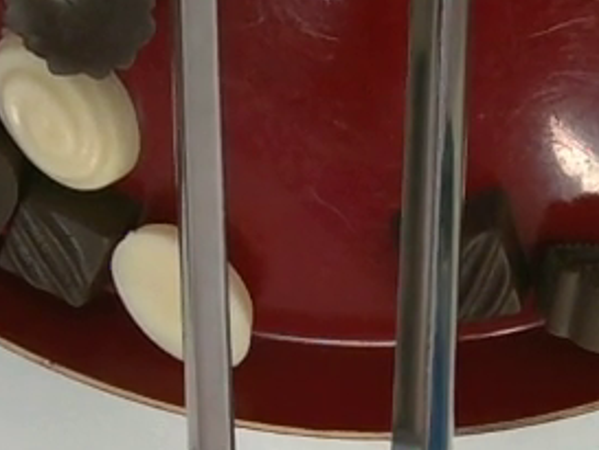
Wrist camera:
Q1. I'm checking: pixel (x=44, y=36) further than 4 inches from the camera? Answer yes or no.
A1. Yes

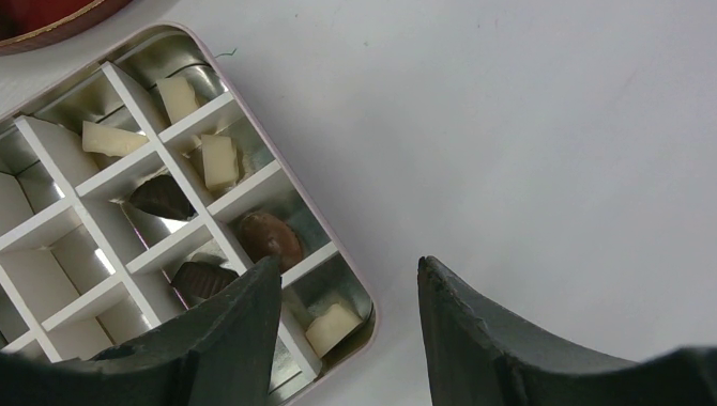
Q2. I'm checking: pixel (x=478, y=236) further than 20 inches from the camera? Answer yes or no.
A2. No

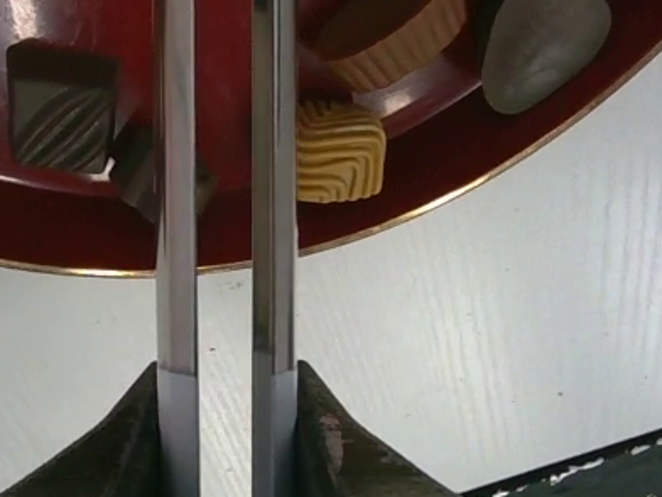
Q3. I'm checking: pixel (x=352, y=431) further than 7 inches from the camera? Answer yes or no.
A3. No

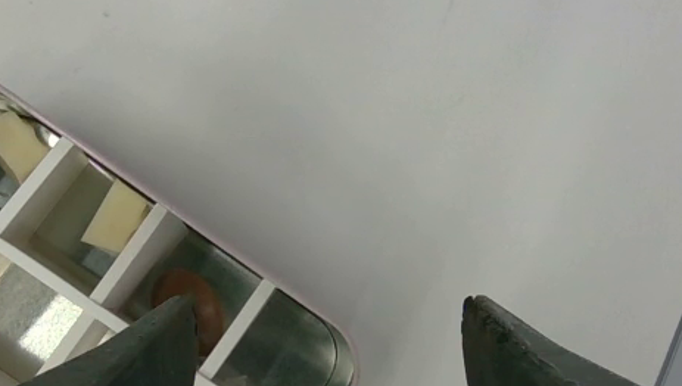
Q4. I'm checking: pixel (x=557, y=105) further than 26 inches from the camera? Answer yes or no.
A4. No

